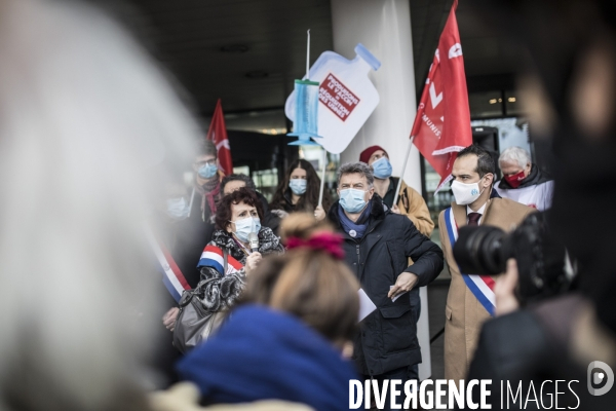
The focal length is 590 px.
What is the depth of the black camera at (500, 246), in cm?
138.8
